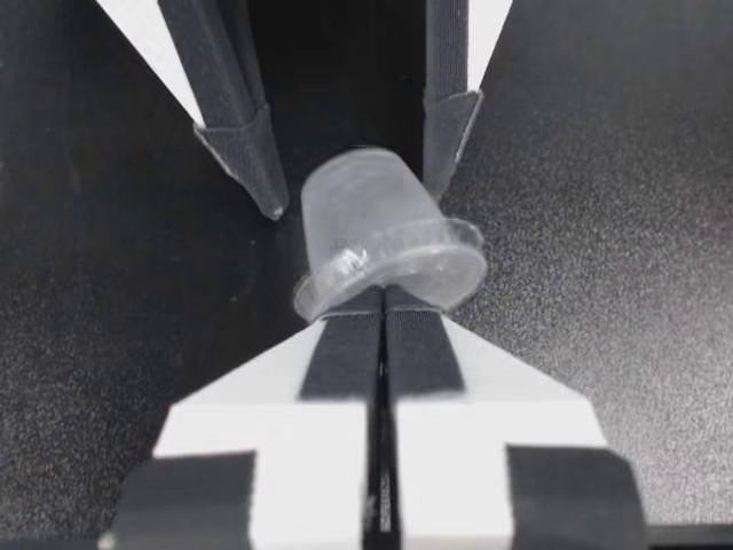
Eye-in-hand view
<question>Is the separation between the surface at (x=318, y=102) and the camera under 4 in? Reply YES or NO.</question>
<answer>NO</answer>
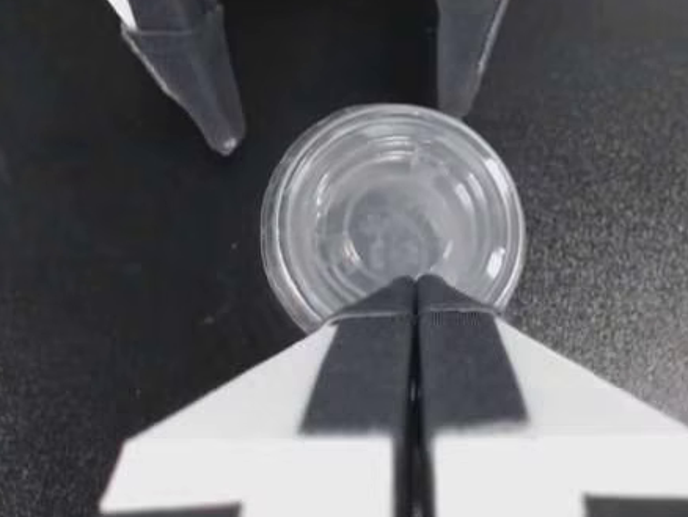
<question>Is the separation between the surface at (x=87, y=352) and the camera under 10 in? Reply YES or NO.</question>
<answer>YES</answer>
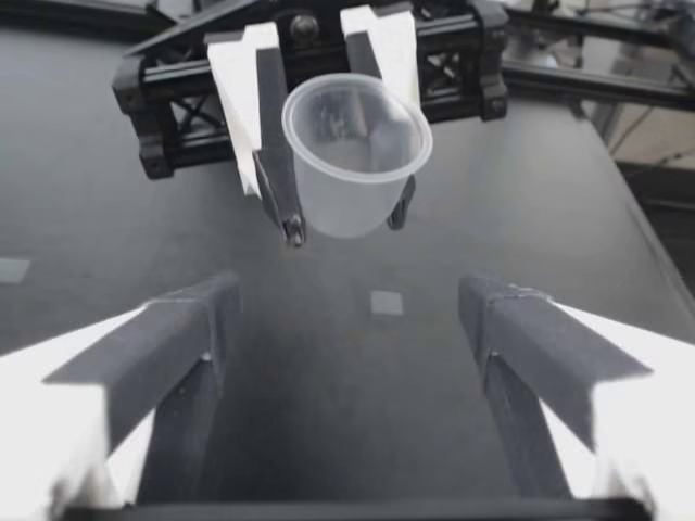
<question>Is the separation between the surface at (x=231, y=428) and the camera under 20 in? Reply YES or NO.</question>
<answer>YES</answer>
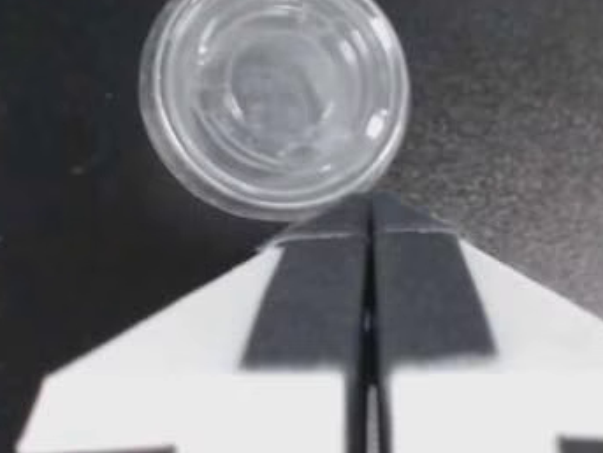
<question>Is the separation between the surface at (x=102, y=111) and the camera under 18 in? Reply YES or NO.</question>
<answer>YES</answer>
